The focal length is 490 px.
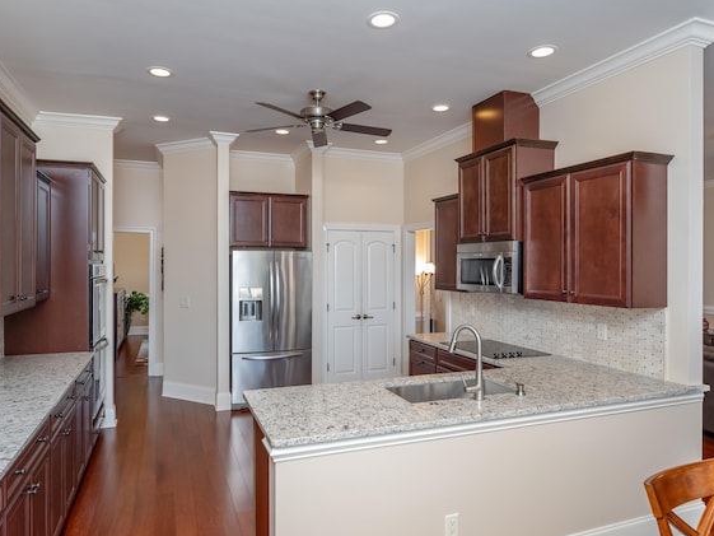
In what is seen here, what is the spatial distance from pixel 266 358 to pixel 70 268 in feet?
7.69

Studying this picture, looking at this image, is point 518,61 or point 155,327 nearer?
point 518,61

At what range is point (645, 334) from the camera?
317 cm

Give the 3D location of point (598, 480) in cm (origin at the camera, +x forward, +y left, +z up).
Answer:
(268, -129, -114)

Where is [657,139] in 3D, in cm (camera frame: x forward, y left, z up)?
(311, -186, 80)

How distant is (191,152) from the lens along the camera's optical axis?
5658 mm

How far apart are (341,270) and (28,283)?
3683 millimetres

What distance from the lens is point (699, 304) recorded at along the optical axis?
2943 millimetres

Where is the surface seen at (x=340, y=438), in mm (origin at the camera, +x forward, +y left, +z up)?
(2071, 71, -720)

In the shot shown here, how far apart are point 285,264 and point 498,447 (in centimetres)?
359

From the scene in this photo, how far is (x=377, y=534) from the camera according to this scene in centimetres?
218

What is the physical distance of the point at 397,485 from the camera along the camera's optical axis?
2.22 m

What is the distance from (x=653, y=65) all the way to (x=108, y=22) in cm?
330

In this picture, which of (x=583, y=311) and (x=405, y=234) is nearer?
(x=583, y=311)

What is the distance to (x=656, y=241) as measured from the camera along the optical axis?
298 cm

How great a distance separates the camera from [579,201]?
3.19 meters

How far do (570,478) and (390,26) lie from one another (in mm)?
2690

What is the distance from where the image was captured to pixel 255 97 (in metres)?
4.06

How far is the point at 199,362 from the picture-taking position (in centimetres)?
566

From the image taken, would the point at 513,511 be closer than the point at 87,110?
Yes

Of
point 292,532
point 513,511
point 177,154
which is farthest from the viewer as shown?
point 177,154

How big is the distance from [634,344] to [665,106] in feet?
4.91

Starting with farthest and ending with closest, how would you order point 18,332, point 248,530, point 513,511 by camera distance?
point 18,332 > point 248,530 > point 513,511
